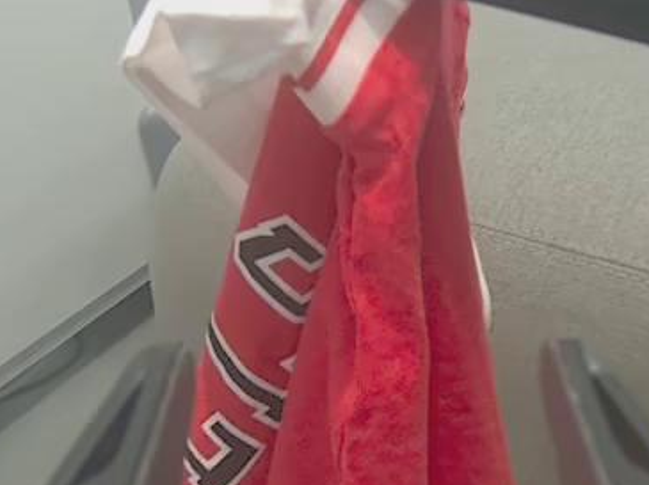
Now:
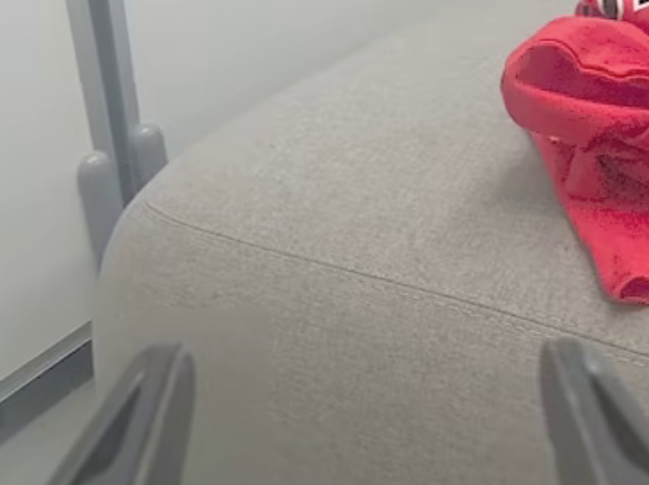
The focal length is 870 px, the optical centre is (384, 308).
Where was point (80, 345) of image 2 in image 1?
[141, 284]
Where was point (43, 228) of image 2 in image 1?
[109, 174]
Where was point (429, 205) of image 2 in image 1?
hidden
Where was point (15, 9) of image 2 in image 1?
out of view
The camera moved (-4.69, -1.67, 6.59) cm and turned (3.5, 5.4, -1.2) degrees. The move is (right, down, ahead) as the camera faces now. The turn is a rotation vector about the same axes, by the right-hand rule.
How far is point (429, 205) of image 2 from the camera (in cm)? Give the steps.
Match in image 1: hidden, so can't triangulate
Depth by eye ≈ 45.2 cm
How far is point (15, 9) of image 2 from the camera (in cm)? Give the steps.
Match in image 1: out of view, so can't triangulate
Depth by eye ≈ 69.8 cm
